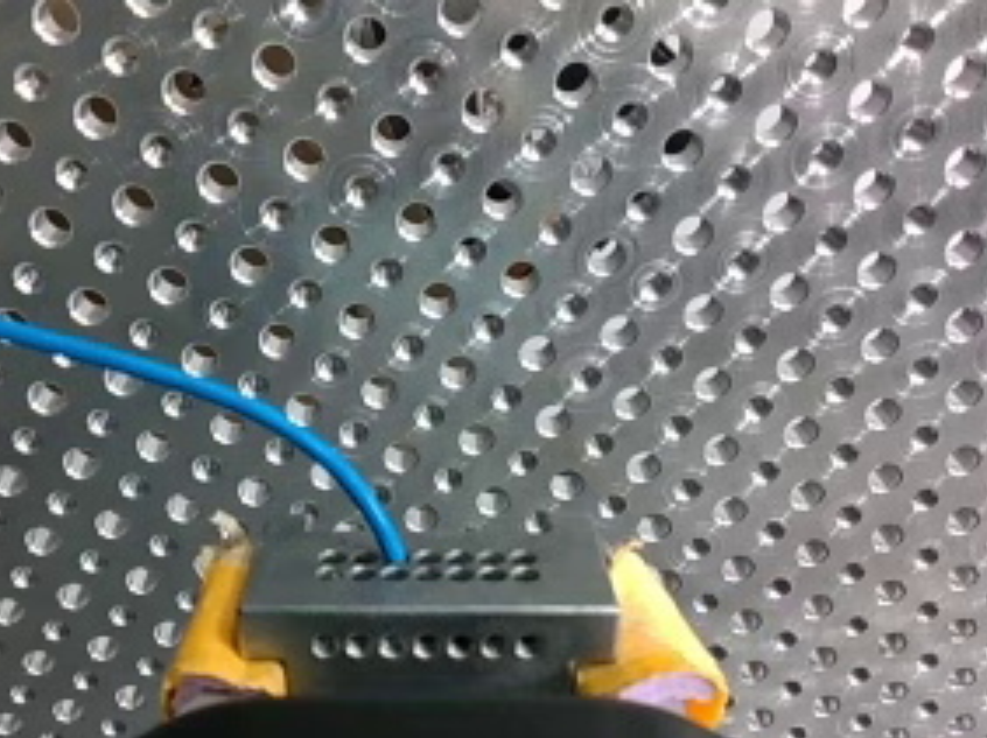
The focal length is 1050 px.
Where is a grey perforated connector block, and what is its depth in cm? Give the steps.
Pixel: (470, 620)
Edge pixels: (242, 622), (616, 605)
Apparent span = sqrt((616 - 242)**2 + (622 - 605)**2) = 374 px
Actual span ~ 4.0 cm
Depth = focal length * actual span / apparent span = 1050 * 4.0 / 374 = 11.2 cm
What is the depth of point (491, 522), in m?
0.283
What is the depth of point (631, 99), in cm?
22.5
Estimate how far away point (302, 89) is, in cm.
22.3
